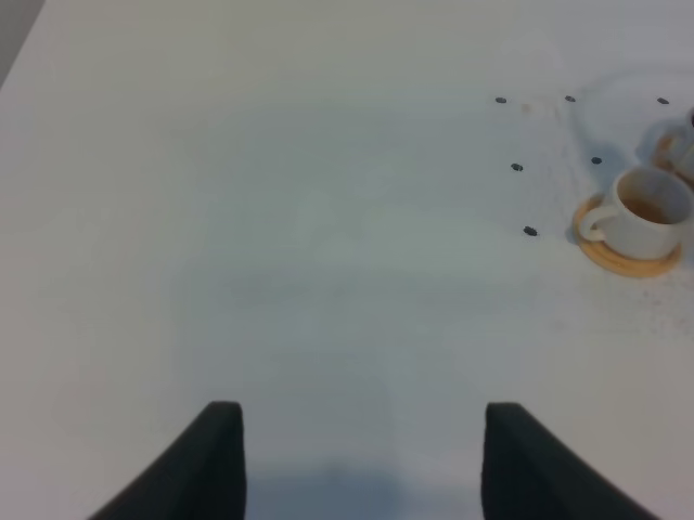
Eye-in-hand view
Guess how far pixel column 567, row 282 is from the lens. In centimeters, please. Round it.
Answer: 40
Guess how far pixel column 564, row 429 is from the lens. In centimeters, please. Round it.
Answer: 34
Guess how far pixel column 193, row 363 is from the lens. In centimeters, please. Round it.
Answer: 35
